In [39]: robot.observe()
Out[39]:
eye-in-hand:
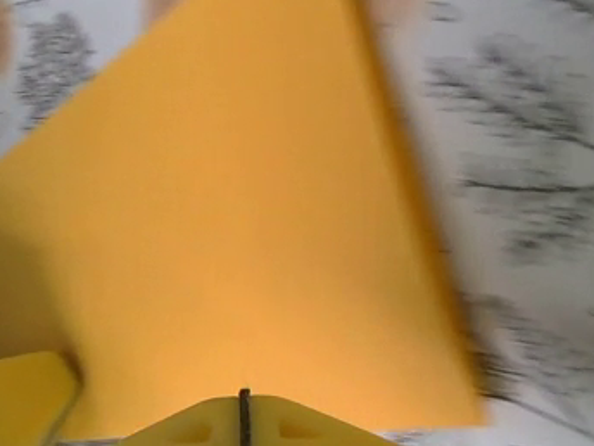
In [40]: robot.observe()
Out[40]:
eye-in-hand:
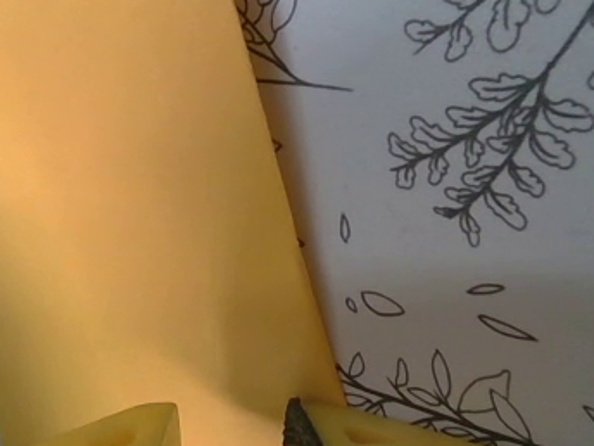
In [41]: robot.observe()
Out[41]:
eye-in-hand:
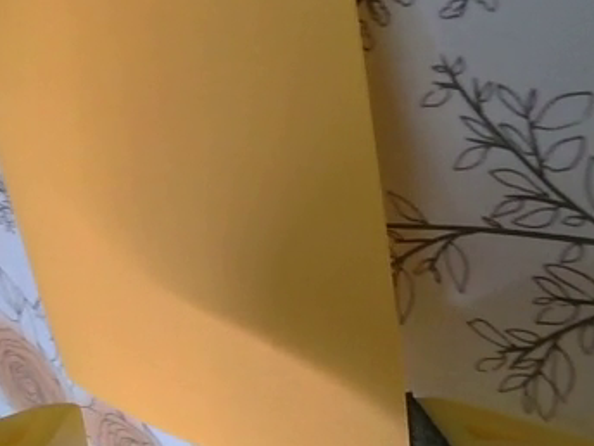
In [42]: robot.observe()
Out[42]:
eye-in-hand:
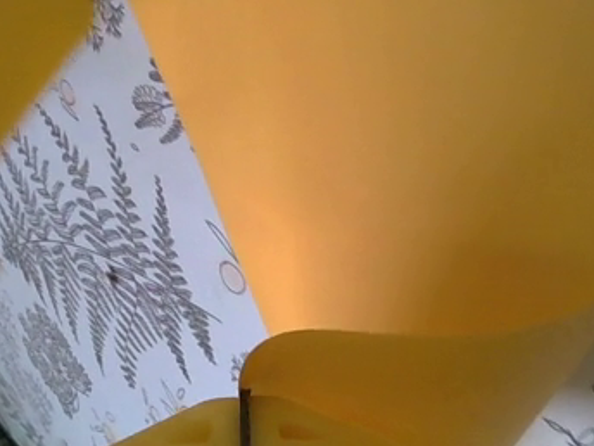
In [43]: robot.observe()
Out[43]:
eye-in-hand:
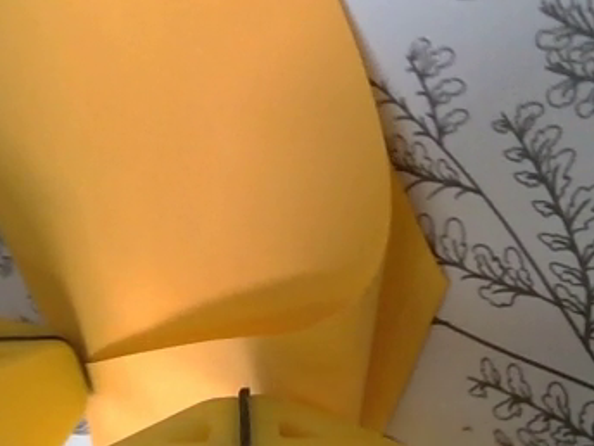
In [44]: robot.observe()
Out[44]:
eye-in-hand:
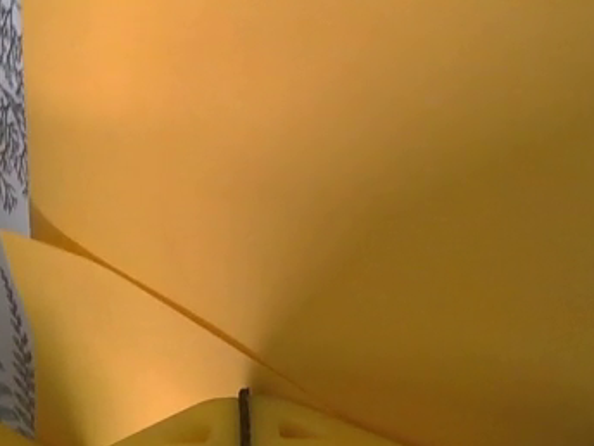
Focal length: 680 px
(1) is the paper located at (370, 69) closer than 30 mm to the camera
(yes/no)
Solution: No
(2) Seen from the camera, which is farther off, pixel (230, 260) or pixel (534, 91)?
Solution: Pixel (230, 260)
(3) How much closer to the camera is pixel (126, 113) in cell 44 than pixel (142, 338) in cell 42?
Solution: 104 mm
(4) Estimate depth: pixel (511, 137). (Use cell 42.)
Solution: 86 mm
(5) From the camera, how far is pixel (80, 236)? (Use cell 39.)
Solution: 187 mm
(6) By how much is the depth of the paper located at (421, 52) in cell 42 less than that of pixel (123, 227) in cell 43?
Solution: 27 mm
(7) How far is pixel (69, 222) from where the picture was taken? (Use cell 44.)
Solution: 115 mm
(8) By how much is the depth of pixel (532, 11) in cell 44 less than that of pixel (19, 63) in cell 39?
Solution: 143 mm
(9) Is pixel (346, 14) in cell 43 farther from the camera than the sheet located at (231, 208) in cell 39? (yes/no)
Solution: No
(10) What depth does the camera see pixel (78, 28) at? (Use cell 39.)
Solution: 176 mm
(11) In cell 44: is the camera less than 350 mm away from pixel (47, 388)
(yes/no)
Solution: Yes
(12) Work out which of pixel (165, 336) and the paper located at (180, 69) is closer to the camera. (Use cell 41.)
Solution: The paper located at (180, 69)
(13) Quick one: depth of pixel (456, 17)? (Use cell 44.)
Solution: 63 mm
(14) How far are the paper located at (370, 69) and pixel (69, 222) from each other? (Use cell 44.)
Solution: 68 mm
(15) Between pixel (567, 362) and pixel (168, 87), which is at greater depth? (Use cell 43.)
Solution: Pixel (168, 87)
